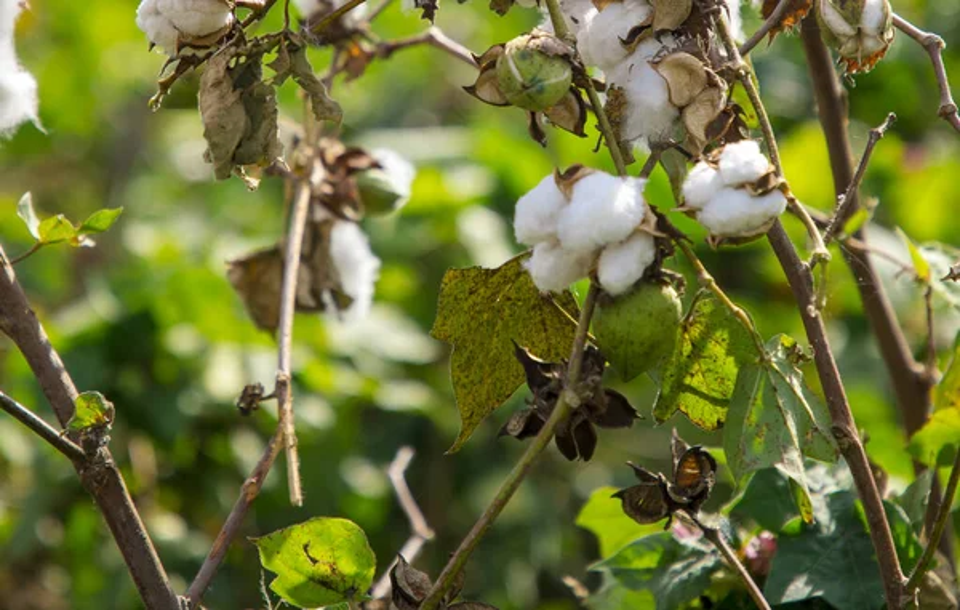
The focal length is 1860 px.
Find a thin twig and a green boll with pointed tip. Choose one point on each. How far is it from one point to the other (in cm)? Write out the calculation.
Thin twig: pixel (287, 335), depth ≈ 96.5 cm
Green boll with pointed tip: pixel (637, 327), depth ≈ 75.1 cm
Gap across the image ≈ 16.4 cm
Depth gap = 96.5 − 75.1 = 21.4 cm
Straight-line distance = √(gap across the image² + depth gap²) = √(16.4² + 21.4²) = 27.0 cm
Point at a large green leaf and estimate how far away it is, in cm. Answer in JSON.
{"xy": [493, 333], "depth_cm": 84.0}
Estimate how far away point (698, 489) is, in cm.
81.0
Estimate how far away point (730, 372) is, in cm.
82.0
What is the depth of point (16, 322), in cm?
84.6
